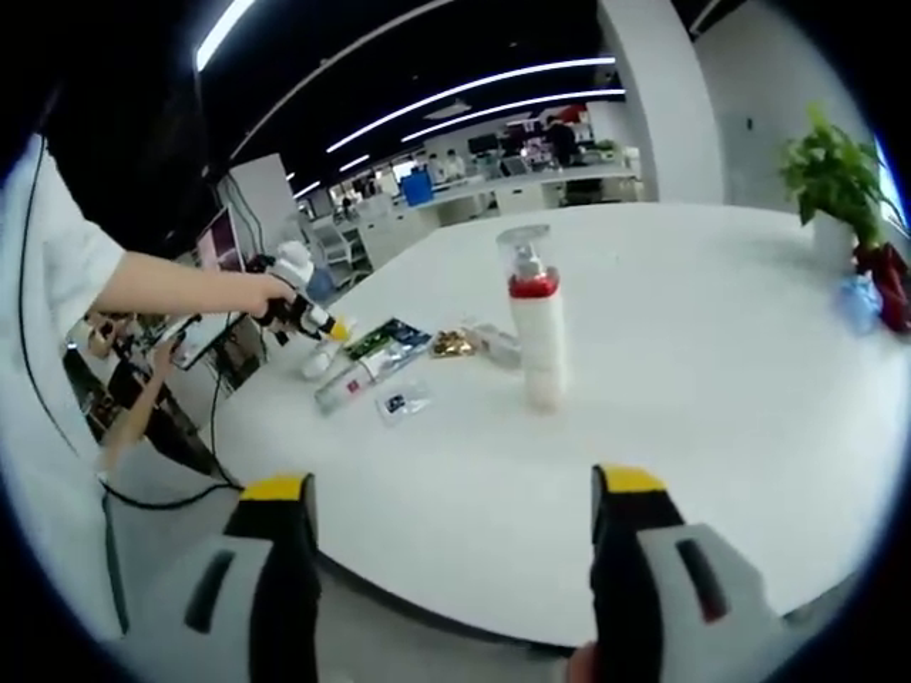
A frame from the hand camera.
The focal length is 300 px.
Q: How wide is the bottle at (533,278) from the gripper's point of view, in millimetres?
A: Just about 41 millimetres.
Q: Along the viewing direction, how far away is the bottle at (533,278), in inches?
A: 8.6 inches or so.
